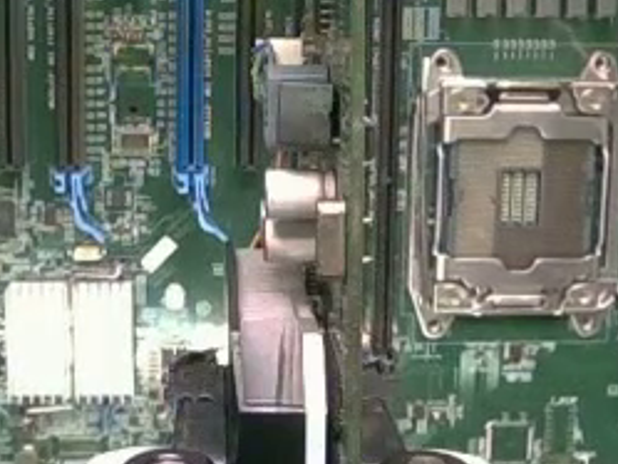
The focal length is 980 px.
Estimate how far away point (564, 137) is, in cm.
33.8
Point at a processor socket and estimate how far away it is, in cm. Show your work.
Location: (517, 160)
Edges: (513, 316), (520, 80)
Size in pixels = sqrt((520 - 513)^2 + (316 - 80)^2) = 236 px
True size ≈ 8.4 cm
Depth = focal length * true size / size in pixels = 980 * 8.4 / 236 = 34.9 cm
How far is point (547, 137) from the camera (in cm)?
33.8
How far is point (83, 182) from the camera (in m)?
0.33
